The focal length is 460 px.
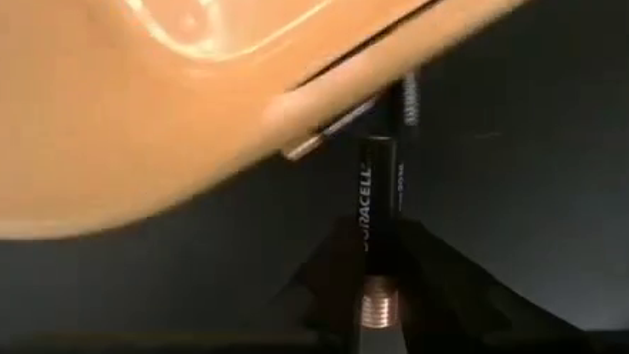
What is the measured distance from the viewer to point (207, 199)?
210 mm

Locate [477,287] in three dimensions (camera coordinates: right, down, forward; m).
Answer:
(0.025, 0.017, 0.069)

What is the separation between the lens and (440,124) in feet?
0.643

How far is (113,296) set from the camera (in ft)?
0.741

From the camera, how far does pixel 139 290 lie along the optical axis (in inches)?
8.83

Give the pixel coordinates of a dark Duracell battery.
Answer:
(371, 200)

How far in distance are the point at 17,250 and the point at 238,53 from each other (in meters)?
0.140

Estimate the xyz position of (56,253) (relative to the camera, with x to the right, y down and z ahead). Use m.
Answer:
(-0.120, 0.035, 0.221)

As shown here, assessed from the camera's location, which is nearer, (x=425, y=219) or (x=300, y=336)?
(x=300, y=336)

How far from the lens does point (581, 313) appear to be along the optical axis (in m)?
0.216

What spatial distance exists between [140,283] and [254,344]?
207 mm

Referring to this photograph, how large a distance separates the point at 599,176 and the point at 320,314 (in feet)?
0.610

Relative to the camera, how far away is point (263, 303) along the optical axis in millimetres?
222

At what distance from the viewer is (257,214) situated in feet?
0.691

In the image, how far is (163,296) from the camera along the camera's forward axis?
224 mm

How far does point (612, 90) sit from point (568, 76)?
2.0 centimetres

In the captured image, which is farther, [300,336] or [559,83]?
[559,83]
